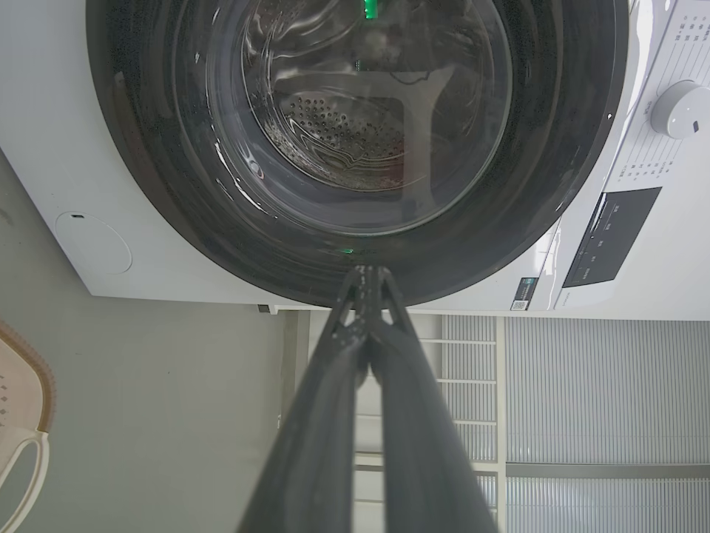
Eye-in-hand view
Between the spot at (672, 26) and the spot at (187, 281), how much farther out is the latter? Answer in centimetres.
26.8 cm
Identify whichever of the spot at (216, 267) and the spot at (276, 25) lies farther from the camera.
The spot at (216, 267)
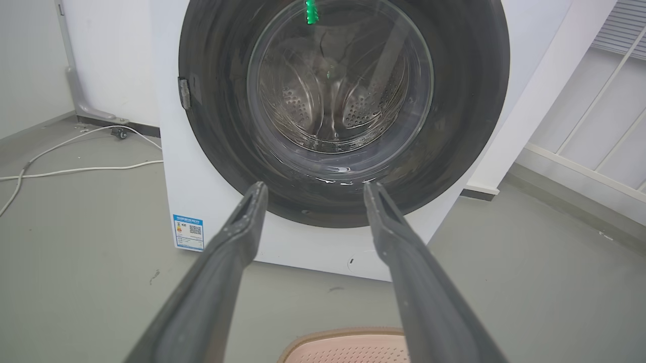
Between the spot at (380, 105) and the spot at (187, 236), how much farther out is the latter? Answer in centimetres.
13.8 cm
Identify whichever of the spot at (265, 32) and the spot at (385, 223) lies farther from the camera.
The spot at (265, 32)
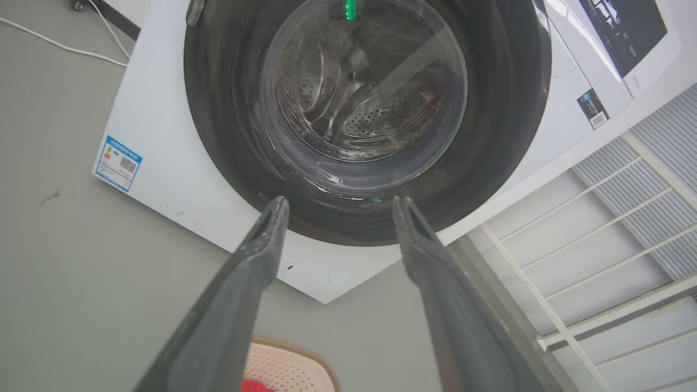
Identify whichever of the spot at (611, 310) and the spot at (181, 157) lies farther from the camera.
The spot at (611, 310)
